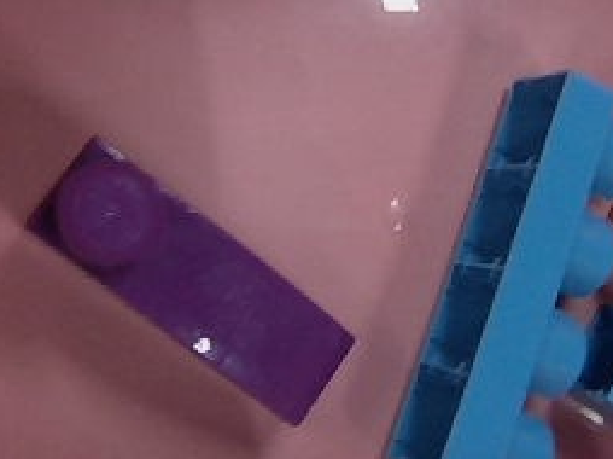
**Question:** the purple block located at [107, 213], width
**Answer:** 30 mm.

